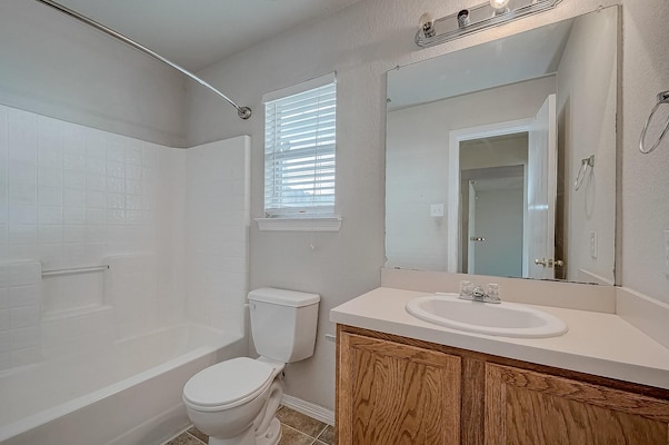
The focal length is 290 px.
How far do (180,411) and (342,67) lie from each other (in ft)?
7.23

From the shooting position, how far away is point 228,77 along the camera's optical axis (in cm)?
225

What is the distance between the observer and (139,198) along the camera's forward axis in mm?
2206

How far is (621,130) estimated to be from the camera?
42.8 inches

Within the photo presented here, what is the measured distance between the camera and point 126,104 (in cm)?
216

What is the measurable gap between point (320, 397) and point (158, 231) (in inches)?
69.9

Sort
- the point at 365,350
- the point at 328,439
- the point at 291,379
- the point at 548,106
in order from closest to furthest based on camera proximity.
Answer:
the point at 365,350 < the point at 548,106 < the point at 328,439 < the point at 291,379

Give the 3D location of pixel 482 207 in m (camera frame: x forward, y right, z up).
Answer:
(1.40, 0.72, 0.07)

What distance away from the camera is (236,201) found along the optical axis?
2126mm

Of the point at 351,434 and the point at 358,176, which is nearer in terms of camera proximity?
the point at 351,434

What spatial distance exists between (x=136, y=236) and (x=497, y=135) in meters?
2.48

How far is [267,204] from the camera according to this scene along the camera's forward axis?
79.4 inches

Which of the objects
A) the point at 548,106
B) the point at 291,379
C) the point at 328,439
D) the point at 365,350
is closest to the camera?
the point at 365,350

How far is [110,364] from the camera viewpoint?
74.9 inches

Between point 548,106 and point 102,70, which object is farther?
point 102,70

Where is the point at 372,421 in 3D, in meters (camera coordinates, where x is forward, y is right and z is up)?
(1.04, 0.14, -0.72)

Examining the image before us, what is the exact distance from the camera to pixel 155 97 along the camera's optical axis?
7.70 ft

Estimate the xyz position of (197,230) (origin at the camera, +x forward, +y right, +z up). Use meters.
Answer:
(2.36, -1.14, -0.07)

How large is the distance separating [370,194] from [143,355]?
6.65 ft

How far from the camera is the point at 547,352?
77 cm

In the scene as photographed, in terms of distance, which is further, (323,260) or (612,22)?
(323,260)

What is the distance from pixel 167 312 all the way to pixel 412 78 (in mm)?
2439

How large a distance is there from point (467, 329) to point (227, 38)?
230 centimetres
